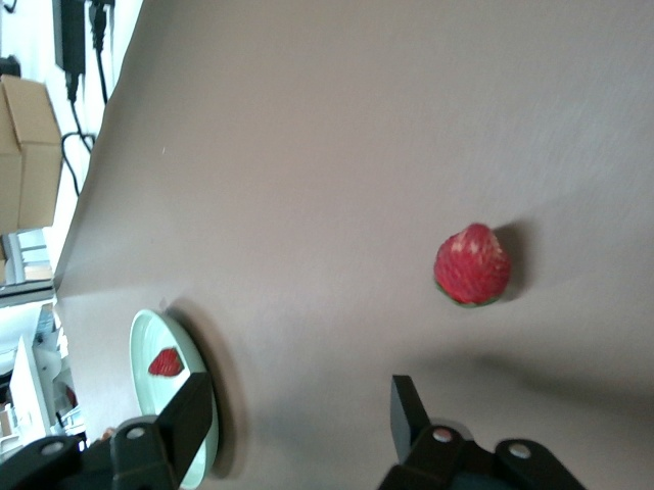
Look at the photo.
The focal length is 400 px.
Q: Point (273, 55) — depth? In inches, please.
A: 10.3 in.
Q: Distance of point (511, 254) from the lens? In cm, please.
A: 16.8 cm.
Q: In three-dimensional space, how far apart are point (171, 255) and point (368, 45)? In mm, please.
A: 313 mm.
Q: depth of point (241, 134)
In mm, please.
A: 301 mm.
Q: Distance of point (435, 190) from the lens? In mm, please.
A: 190 mm.
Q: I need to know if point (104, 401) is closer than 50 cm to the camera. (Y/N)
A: N.
